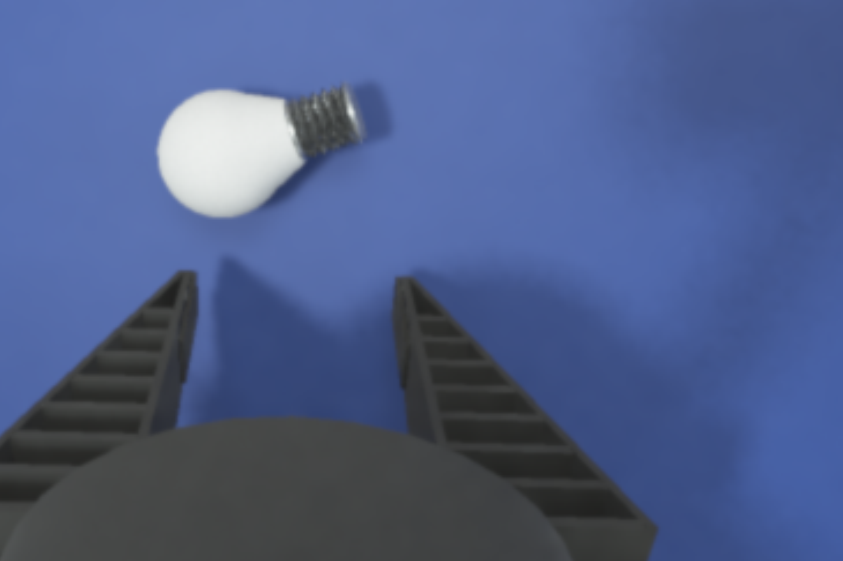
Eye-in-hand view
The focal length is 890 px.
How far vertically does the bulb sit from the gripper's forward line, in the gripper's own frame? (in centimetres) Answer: The bulb is 3.5 centimeters up.
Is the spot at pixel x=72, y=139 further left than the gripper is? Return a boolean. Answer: true
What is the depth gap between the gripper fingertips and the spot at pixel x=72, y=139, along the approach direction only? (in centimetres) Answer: Something like 3.3 centimeters.
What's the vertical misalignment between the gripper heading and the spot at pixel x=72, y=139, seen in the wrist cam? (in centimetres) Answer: The spot at pixel x=72, y=139 is 2.1 centimeters up.
